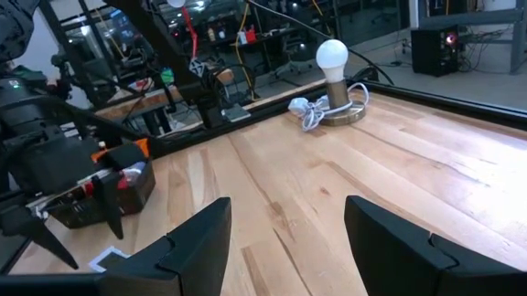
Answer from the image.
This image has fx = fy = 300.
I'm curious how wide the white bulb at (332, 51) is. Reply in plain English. The span of the white bulb at (332, 51) from edge to edge is 5.9 centimetres.
